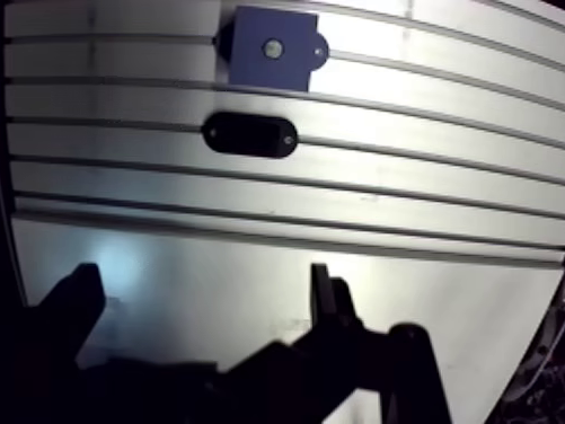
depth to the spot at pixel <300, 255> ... 52.6 cm
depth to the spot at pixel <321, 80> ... 45.2 cm
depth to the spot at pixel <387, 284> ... 55.0 cm
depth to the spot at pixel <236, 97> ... 45.9 cm
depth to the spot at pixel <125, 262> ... 52.4 cm
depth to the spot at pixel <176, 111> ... 46.2 cm
